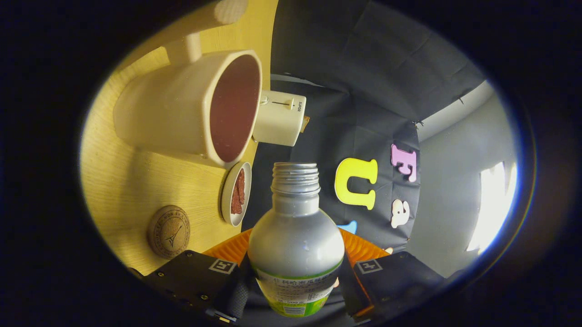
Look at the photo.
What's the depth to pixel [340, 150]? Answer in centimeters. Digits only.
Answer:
79.4
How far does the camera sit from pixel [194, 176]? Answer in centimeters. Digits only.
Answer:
19.2
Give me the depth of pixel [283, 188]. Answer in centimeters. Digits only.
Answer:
8.5
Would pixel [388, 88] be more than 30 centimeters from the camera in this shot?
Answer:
yes
